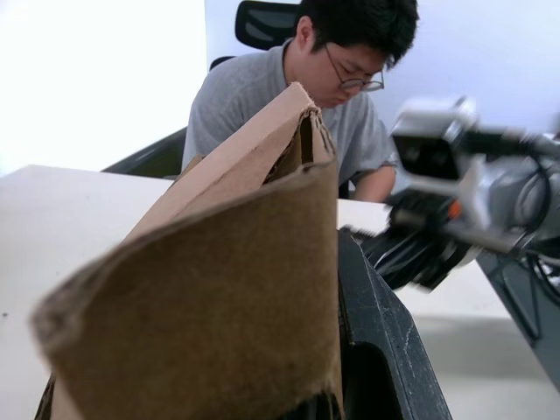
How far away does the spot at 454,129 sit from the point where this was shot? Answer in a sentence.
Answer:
That's 18.2 cm.
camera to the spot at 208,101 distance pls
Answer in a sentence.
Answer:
That's 79.8 cm.
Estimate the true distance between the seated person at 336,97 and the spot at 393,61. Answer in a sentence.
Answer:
It's about 13.2 cm.
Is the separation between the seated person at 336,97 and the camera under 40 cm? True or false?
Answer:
false
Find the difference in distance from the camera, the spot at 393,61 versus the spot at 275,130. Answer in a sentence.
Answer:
Depth difference is 57.9 cm.
